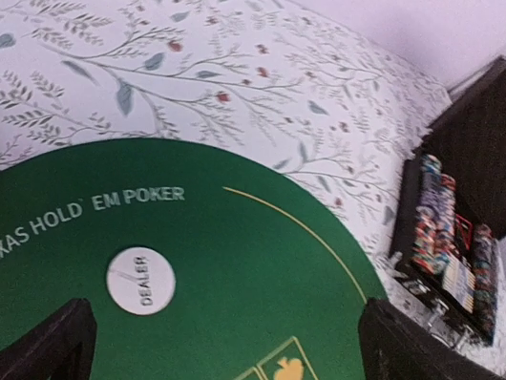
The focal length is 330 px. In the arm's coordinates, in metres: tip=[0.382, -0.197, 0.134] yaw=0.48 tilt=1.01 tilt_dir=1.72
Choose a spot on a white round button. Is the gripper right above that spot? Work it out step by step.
White round button: at (140, 280)
Where the gripper would land: (137, 312)
Offset right in the picture ≈ 0.001 m
Offset up in the picture ≈ 0.023 m
Picture right, in the arm's axes = (cos(yaw), sin(yaw)) = (cos(0.48), sin(0.48)) = (0.887, 0.462)
Picture up, in the arm's axes = (-sin(yaw), cos(yaw)) = (-0.462, 0.887)
Move = offset right × picture right + offset up × picture up = 0.001 × (0.887, 0.462) + 0.023 × (-0.462, 0.887) = (-0.010, 0.021) m
Target = tip + move = (0.382, -0.197) + (-0.010, 0.021) = (0.372, -0.176) m
Length of the move = √((-0.010)² + 0.021²) = 0.023 m
Lined up (within 0.02 m)? 0.023 ≥ 0.02, so no
